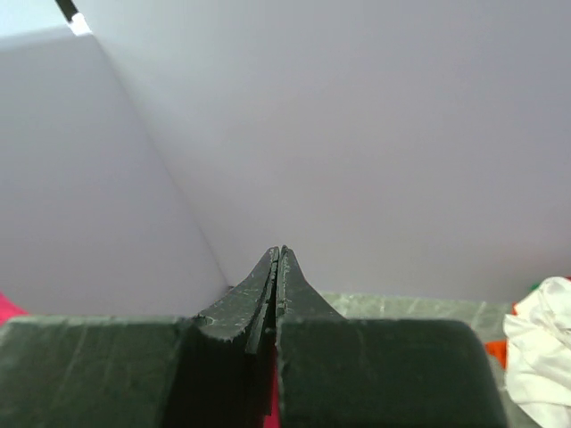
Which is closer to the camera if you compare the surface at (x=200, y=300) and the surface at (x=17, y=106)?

The surface at (x=17, y=106)

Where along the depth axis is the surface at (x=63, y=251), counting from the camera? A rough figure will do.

83 cm

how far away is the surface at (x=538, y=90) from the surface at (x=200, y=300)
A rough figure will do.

105 cm

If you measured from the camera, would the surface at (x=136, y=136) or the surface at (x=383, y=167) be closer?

The surface at (x=383, y=167)

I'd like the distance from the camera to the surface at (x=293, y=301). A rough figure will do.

9 cm

